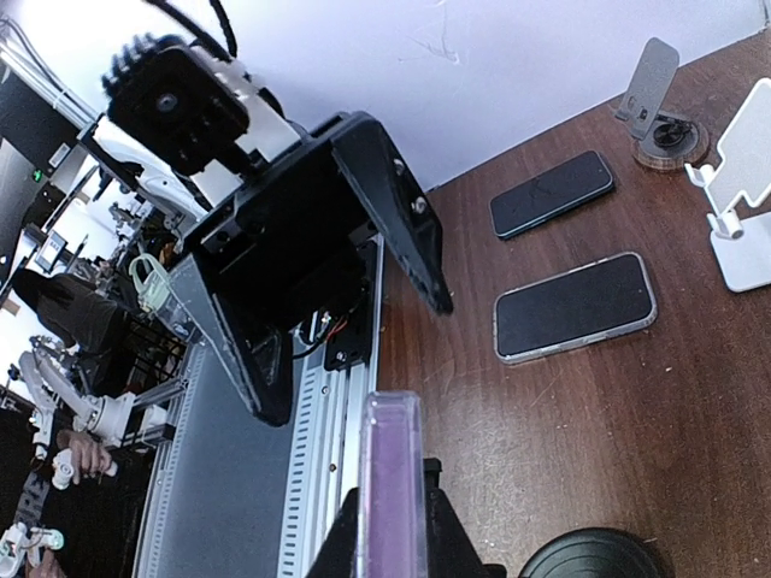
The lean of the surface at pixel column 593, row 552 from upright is 87°.
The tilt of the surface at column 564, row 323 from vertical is 88°.
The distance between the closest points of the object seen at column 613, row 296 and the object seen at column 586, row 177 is 8 cm.
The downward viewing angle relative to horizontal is 38°.
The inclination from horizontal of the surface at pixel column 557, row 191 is 2°.
